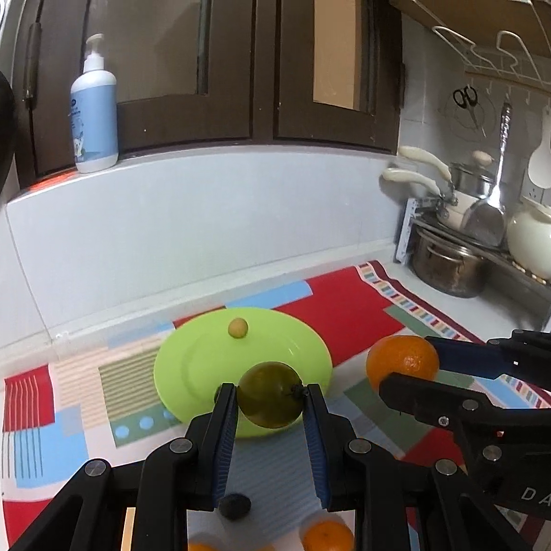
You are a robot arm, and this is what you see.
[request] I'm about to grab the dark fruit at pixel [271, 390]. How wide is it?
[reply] About 1.0 inches.
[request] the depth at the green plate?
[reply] About 14.5 inches.
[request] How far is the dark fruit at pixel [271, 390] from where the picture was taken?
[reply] About 4.2 inches.
